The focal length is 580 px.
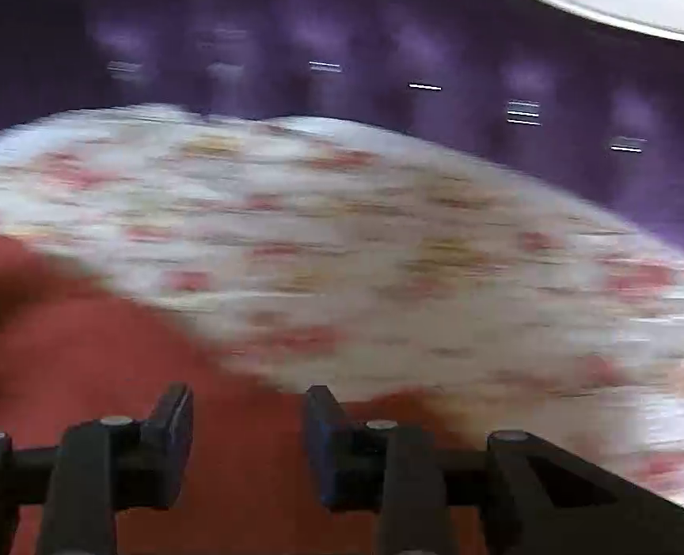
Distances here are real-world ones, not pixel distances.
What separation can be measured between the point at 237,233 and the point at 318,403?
283 millimetres

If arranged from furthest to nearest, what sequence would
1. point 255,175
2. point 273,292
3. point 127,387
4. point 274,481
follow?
point 255,175
point 273,292
point 127,387
point 274,481

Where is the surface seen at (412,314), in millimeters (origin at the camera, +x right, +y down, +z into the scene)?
(39, 20, 326)

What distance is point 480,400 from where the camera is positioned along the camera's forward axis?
0.276 m

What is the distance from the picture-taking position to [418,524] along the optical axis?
0.219ft

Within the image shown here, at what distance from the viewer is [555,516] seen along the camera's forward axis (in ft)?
0.220

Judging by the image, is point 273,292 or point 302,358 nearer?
point 302,358

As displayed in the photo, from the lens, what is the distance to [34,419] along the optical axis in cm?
23.8

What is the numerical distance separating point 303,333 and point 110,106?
0.414 metres

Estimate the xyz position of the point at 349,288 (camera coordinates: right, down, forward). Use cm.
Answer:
(0.4, 0.7, 34.5)

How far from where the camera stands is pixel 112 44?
56.7 centimetres

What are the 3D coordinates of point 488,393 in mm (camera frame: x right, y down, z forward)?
(72, 56, 280)

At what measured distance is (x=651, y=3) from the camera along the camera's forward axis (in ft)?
1.216

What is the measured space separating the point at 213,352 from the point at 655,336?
24.4 centimetres

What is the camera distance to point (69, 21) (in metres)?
0.541

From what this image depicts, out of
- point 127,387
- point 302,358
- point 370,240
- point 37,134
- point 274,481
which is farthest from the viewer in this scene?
point 37,134

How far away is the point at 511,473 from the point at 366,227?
0.321 meters

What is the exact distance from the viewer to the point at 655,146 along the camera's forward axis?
0.388m

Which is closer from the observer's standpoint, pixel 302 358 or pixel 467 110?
pixel 302 358

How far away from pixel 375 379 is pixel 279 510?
3.89 inches

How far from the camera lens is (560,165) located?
1.465 feet

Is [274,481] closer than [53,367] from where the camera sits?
Yes

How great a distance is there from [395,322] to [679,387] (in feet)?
0.533
